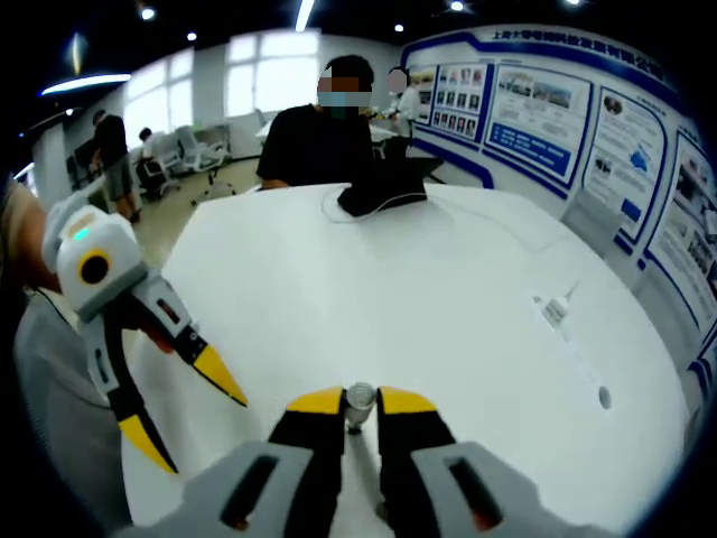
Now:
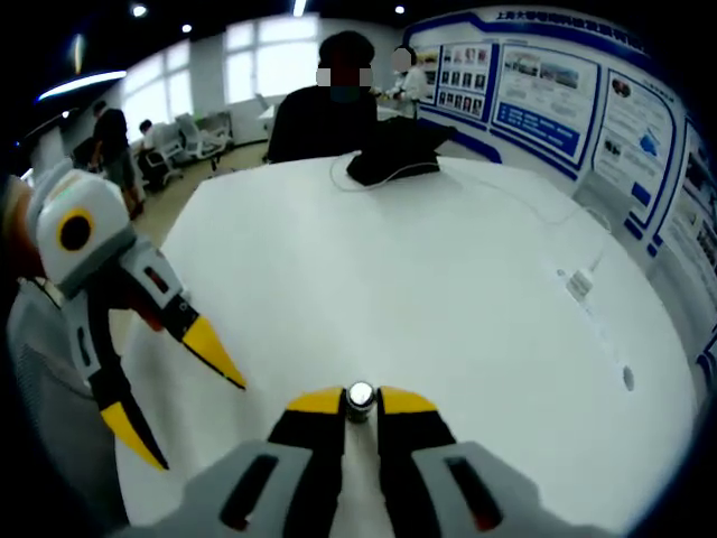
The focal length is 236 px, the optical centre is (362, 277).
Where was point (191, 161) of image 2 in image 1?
[188, 173]
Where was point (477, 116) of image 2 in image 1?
[470, 136]
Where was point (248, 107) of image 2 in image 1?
[246, 121]
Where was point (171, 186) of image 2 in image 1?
[168, 196]
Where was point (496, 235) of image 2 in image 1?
[476, 266]
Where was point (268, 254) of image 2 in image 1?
[263, 284]
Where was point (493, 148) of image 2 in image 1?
[485, 169]
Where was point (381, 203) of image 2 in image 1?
[371, 233]
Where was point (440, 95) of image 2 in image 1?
[435, 116]
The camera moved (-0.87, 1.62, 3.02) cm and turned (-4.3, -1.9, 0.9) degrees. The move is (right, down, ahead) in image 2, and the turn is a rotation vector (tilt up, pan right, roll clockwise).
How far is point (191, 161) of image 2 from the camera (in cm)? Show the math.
In image 1: (188, 173)
Lens distortion: too large to triangulate
Depth by eye: about 311.5 cm
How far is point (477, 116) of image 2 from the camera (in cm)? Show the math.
In image 1: (470, 136)
Lens distortion: too large to triangulate
Depth by eye: about 205.4 cm
